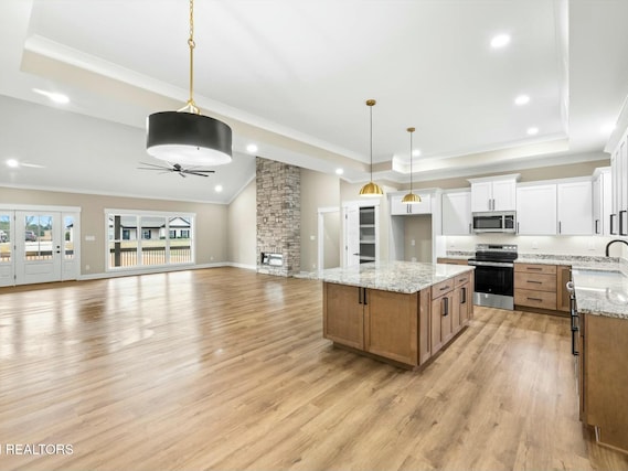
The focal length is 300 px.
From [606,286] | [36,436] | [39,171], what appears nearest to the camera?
[36,436]

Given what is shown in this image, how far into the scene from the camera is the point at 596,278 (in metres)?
2.96

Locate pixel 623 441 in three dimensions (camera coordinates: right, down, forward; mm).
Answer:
(1932, 1290, 1800)

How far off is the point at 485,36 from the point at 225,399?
377 cm

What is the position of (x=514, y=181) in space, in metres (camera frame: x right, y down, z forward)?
(3.65, -0.98, 5.31)

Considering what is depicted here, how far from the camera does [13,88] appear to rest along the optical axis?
2.97 metres

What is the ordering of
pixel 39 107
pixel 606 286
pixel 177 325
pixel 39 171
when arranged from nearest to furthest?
pixel 606 286 → pixel 177 325 → pixel 39 107 → pixel 39 171

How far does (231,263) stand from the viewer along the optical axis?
12481 millimetres

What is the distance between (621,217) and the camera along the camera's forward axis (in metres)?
2.40

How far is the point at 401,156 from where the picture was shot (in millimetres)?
6315

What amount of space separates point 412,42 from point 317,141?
2.87 metres

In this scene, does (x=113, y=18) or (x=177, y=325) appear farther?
(x=177, y=325)

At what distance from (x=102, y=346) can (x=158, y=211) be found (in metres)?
7.98

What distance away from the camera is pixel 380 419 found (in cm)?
221

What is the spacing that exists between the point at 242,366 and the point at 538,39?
13.4 feet

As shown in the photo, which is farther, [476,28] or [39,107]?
[39,107]

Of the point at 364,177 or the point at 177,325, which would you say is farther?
the point at 364,177

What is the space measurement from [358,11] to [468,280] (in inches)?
138

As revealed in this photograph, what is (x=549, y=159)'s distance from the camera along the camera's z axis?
16.7 feet

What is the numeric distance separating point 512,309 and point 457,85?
3859 mm

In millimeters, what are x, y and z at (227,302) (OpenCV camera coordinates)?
(-1676, 1327, 6018)

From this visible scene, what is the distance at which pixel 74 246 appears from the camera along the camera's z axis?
912cm

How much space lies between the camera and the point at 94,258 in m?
9.48
